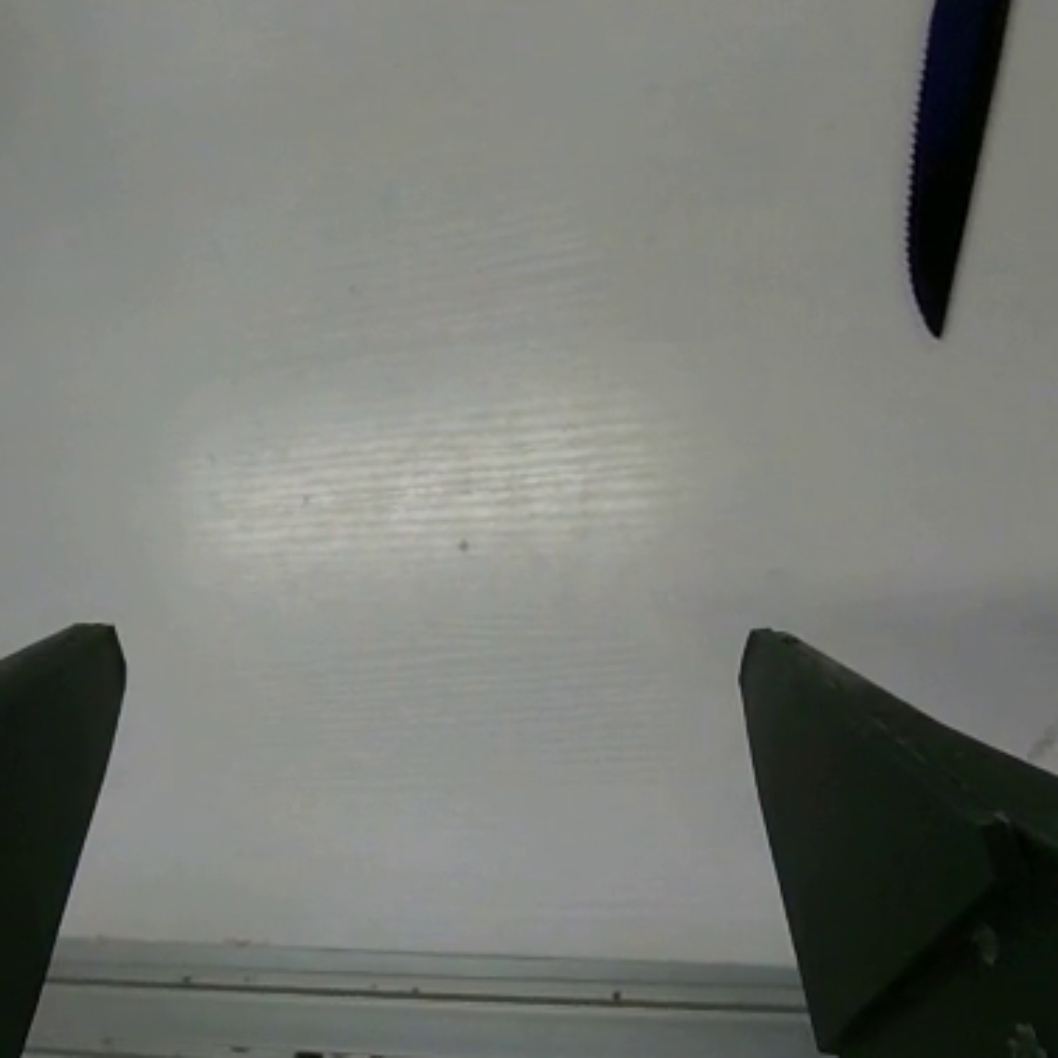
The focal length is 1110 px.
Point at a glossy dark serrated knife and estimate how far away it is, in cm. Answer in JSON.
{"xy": [963, 99], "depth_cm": 30.9}
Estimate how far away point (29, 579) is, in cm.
42.5
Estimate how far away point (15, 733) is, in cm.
11.7
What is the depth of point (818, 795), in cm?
11.7
